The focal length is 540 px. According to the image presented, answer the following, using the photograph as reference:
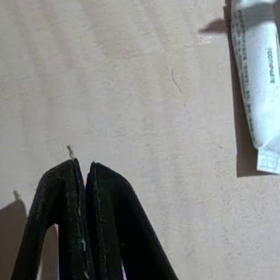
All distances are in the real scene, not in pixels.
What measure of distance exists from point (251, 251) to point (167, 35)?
78mm

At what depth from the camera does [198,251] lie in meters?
0.178

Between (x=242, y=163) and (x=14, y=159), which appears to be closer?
(x=14, y=159)

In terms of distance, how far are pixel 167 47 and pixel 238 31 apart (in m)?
0.025

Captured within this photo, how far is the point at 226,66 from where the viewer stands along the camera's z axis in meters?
0.199

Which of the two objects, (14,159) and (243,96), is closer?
(14,159)

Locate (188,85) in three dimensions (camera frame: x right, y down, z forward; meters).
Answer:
(0.015, -0.018, 0.192)

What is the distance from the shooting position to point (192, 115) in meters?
0.190

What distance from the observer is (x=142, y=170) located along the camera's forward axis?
7.04 inches

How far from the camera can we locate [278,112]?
0.189 metres

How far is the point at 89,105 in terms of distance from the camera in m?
0.178

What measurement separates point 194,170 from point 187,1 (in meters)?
0.060

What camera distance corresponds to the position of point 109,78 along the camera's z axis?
18.3 centimetres

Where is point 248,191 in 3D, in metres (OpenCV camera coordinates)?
(0.035, 0.018, 0.190)

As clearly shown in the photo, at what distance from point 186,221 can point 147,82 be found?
0.156 feet

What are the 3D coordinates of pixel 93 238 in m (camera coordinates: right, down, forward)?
(-0.008, 0.018, 0.096)

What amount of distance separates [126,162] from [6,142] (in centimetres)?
3.9

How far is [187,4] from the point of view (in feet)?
0.656

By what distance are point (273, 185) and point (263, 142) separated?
16mm

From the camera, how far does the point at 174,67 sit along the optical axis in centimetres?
19.2
